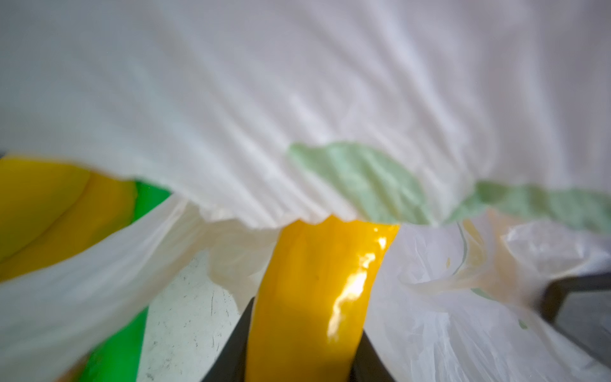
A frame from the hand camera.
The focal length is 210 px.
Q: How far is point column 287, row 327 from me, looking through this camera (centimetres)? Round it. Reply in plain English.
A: I'd estimate 6 centimeters.
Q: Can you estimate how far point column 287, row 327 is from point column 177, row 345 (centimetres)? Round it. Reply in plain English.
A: Straight line: 21 centimeters.
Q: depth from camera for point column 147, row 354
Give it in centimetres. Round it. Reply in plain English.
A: Close to 19 centimeters.
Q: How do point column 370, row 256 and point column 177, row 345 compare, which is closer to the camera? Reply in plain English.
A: point column 370, row 256
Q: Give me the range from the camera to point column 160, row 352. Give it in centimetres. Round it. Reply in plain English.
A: It's about 20 centimeters away.
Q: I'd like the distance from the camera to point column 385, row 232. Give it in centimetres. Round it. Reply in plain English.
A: Roughly 6 centimeters from the viewpoint.
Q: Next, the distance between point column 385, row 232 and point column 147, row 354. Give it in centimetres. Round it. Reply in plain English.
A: They're about 24 centimeters apart.
